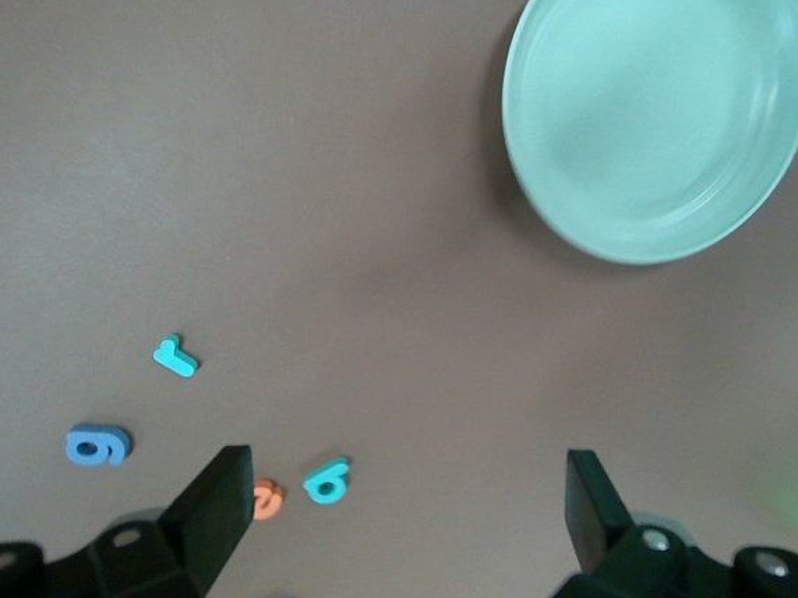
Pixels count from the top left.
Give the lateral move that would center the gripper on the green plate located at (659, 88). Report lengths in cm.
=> right: 14.3cm
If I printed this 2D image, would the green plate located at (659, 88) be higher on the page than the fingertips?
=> yes
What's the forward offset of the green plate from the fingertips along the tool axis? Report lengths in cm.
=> 18.8cm
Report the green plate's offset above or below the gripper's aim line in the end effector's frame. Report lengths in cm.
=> up: 14.9cm
